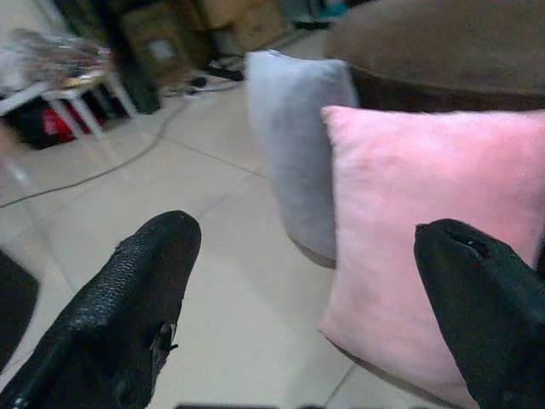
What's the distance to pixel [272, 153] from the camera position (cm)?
Roughly 59.9 centimetres.

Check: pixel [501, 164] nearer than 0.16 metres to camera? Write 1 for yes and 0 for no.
0

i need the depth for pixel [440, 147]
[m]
0.370 metres, roughly.

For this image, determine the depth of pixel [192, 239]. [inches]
3.9 inches.

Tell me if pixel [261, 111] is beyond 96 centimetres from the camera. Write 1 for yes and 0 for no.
0

